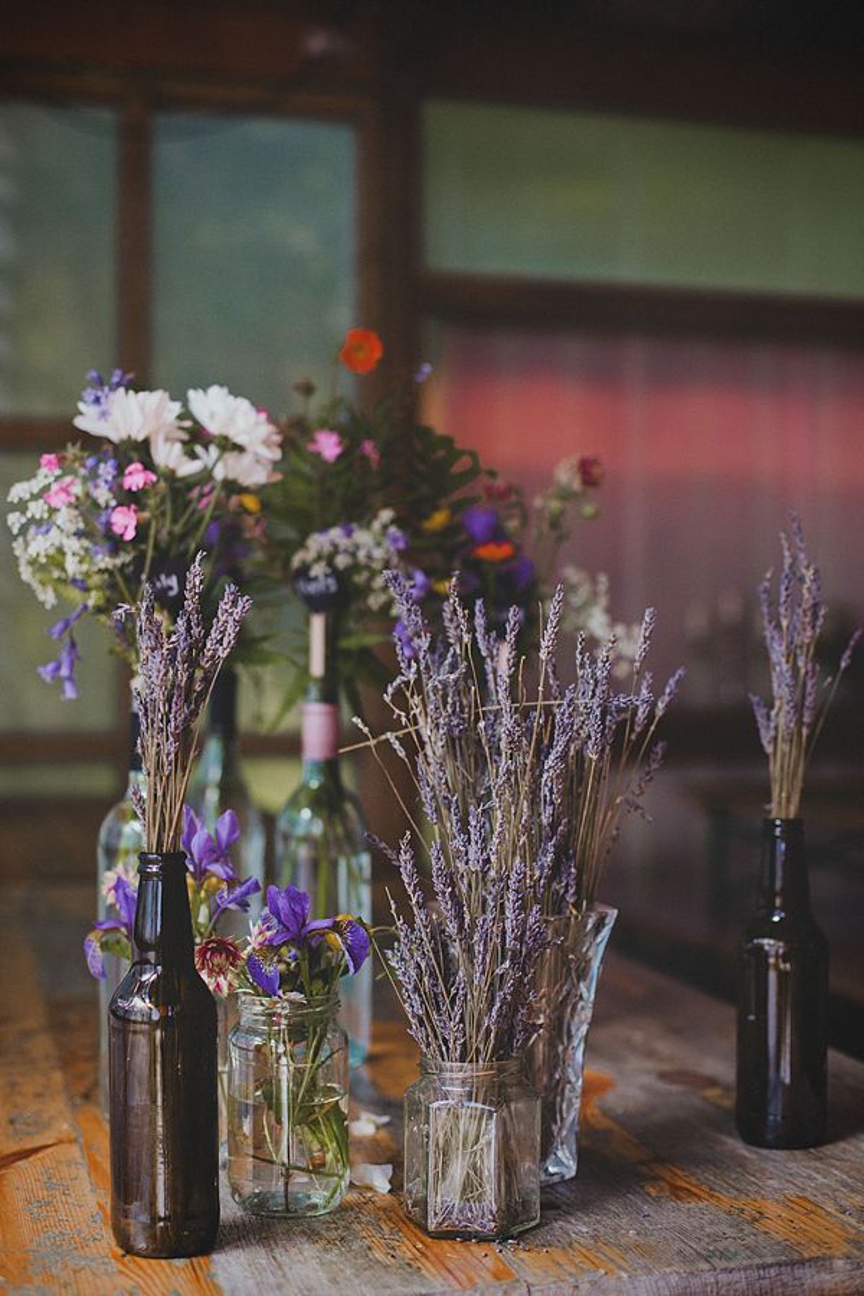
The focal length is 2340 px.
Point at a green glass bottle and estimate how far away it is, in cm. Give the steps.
Location: (327, 828)
Endpoints: (310, 617), (353, 1062)
Span in the image = √((353 - 310)² + (1062 - 617)²) = 447 px
Actual span ≈ 32.0 cm
Depth = focal length × actual span / span in the image = 2340 × 32.0 / 447 = 167.5 cm
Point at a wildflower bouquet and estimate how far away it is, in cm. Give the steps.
Location: (363, 507)
Endpoints: (354, 700), (378, 337)
Span in the image = √((378 - 354)² + (700 - 337)²) = 364 px
Actual span ≈ 27.4 cm
Depth = focal length × actual span / span in the image = 2340 × 27.4 / 364 = 176.1 cm
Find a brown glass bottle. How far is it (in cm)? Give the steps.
Location: (163, 1082)
Endpoints: (160, 854), (166, 1257)
Span in the image = √((166 - 160)² + (1257 - 854)²) = 403 px
Actual span ≈ 21.9 cm
Depth = focal length × actual span / span in the image = 2340 × 21.9 / 403 = 127.2 cm
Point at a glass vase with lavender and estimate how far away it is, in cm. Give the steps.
Location: (465, 922)
Endpoints: (454, 594), (477, 1233)
Span in the image = √((477 - 454)² + (1233 - 594)²) = 639 px
Actual span ≈ 35.5 cm
Depth = focal length × actual span / span in the image = 2340 × 35.5 / 639 = 130.0 cm
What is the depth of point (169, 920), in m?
1.27
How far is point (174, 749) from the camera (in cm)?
126.1
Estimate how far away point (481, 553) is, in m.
1.73
